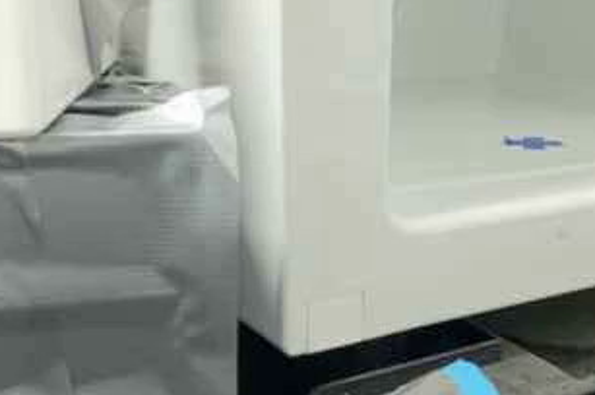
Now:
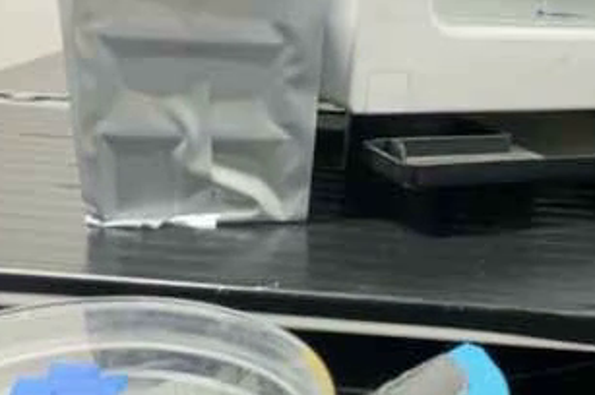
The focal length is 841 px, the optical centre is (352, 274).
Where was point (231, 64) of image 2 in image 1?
[100, 332]
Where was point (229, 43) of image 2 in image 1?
[94, 304]
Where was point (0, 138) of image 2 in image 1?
out of view
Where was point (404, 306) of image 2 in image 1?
out of view
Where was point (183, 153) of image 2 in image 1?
out of view
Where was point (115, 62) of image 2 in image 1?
out of view
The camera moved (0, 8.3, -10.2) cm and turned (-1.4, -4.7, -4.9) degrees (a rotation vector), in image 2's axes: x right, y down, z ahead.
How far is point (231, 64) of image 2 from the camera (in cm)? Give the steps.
Same point in image 1: (100, 332)
Lens distortion: small
Without the rotation = (100, 332) rotated by (1.4, 4.7, 4.9) degrees = (171, 292)
Shift in y = 292 - 64 = 228 px
Pixels from centre = 292 - 274 = 18 px
Depth = (focal length · move down - pixels from centre · move ahead) / shift = (841 · 8.3 - 18 · (-10.2)) / 228 = (6980.3 - (-183.6)) / 228 = 7163.9 / 228 = 31.4 cm
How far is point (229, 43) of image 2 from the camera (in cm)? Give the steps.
Same point in image 1: (94, 304)
Lens distortion: small
Without the rotation = (94, 304) rotated by (1.4, 4.7, 4.9) degrees = (167, 264)
Shift in y = 264 - 43 = 221 px
Pixels from centre = 264 - 274 = -10 px
Depth = (focal length · move down - pixels from centre · move ahead) / shift = (841 · 8.3 - (-10) · (-10.2)) / 221 = (6980.3 - 102) / 221 = 6878.3 / 221 = 31.1 cm
